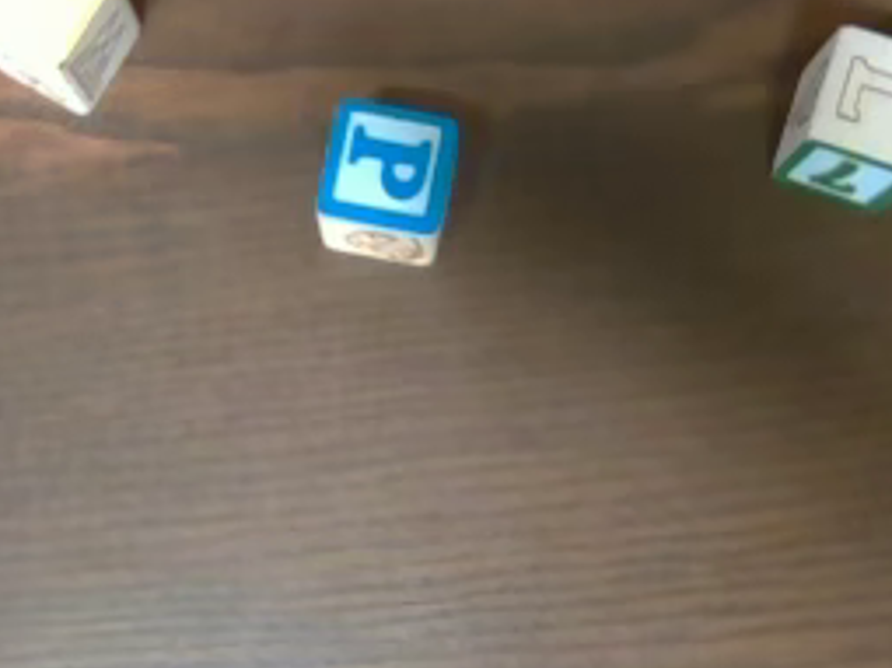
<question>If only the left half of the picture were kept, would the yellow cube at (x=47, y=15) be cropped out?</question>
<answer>No</answer>
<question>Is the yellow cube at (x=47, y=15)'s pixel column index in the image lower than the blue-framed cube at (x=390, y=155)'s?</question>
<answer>Yes</answer>
